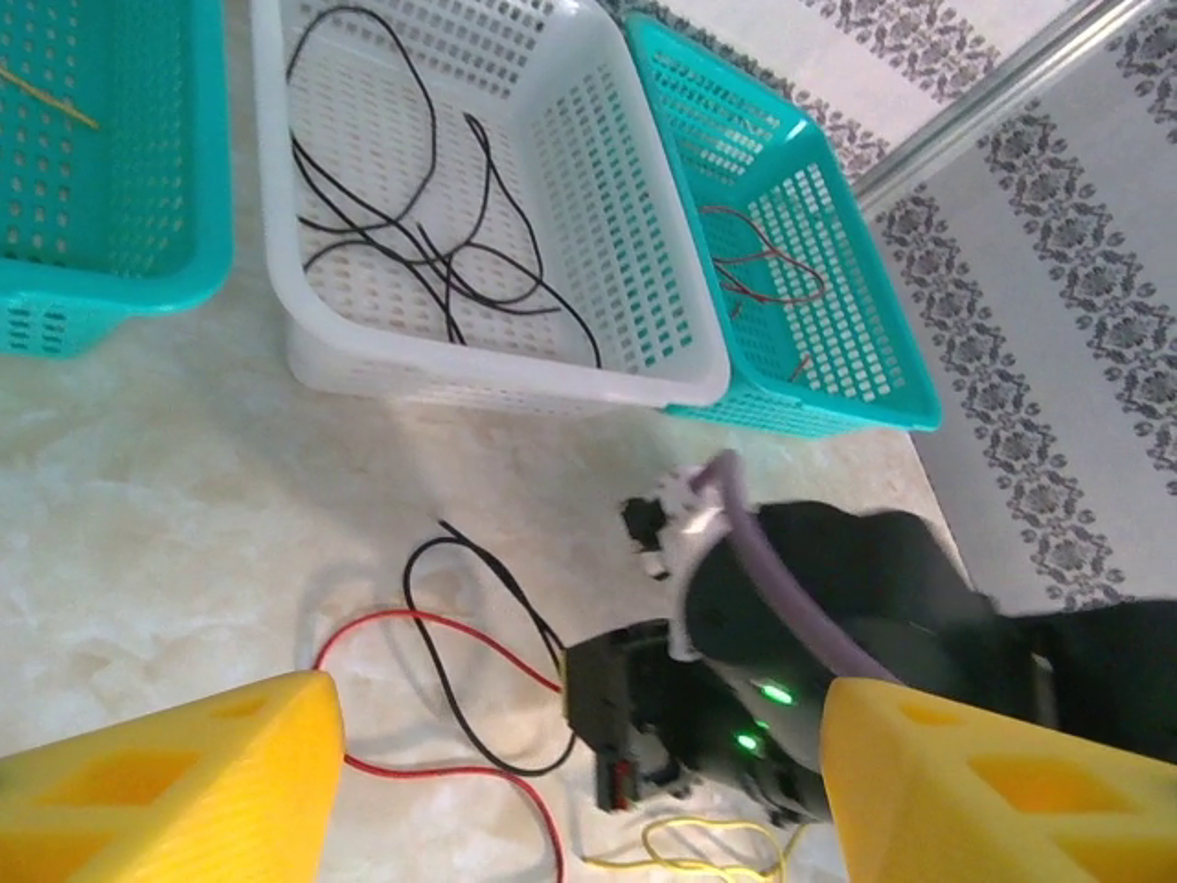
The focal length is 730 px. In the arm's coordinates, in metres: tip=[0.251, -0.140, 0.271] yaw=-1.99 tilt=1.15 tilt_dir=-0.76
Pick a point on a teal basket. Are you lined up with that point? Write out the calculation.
Teal basket: pixel (116, 210)
Where the gripper would land if lowered vertically: (167, 841)
Error right in the picture ≈ -0.105 m
Error up in the picture ≈ 0.257 m
Picture right, in the arm's axes = (cos(yaw), sin(yaw)) = (cos(-1.99), sin(-1.99)) = (-0.407, -0.913)
Picture up, in the arm's axes = (-sin(yaw), cos(yaw)) = (0.913, -0.407)
Move = error right × picture right + error up × picture up = -0.105 × (-0.407, -0.913) + 0.257 × (0.913, -0.407) = (0.277, -0.009) m
New position = tip + move = (0.251, -0.140) + (0.277, -0.009) = (0.528, -0.149) m
Length of the move = √(0.277² + (-0.009)²) = 0.277 m
Lined up (within 0.02 m)? 0.277 ≥ 0.02, so no
